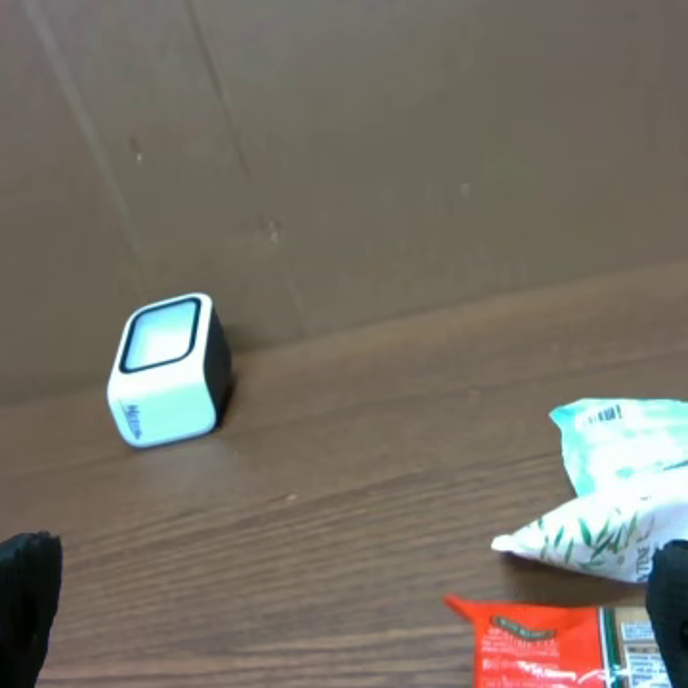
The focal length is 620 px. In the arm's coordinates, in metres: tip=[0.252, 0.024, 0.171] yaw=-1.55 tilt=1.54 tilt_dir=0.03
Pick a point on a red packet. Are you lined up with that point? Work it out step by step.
Red packet: at (537, 641)
Going straight down, the gripper lands: below the picture
Gap right in the picture: about 0.030 m
Gap up in the picture: about 0.084 m
Picture right, in the arm's axes = (cos(yaw), sin(yaw)) = (cos(-1.55), sin(-1.55)) = (0.021, -1.000)
Picture up, in the arm's axes = (-sin(yaw), cos(yaw)) = (1.000, 0.021)
Move = gap right * picture right + gap up * picture up = 0.030 * (0.021, -1.000) + 0.084 * (1.000, 0.021) = (0.085, -0.028) m
Target = tip + move = (0.252, 0.024) + (0.085, -0.028) = (0.337, -0.004) m
Distance to move = sqrt(0.085^2 + (-0.028)^2) = 0.089 m
Lined up (within 0.02 m)? 0.089 >= 0.02, so no
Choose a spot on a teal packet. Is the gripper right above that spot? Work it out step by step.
Teal packet: at (631, 438)
Going straight down, the gripper lands: below the picture
Gap right in the picture: about 0.109 m
Gap up in the picture: about 0.212 m
Picture right, in the arm's axes = (cos(yaw), sin(yaw)) = (cos(-1.55), sin(-1.55)) = (0.021, -1.000)
Picture up, in the arm's axes = (-sin(yaw), cos(yaw)) = (1.000, 0.021)
Move = gap right * picture right + gap up * picture up = 0.109 * (0.021, -1.000) + 0.212 * (1.000, 0.021) = (0.214, -0.105) m
Target = tip + move = (0.252, 0.024) + (0.214, -0.105) = (0.466, -0.081) m
Distance to move = sqrt(0.214^2 + (-0.105)^2) = 0.238 m
Lined up (within 0.02 m)? 0.238 >= 0.02, so no
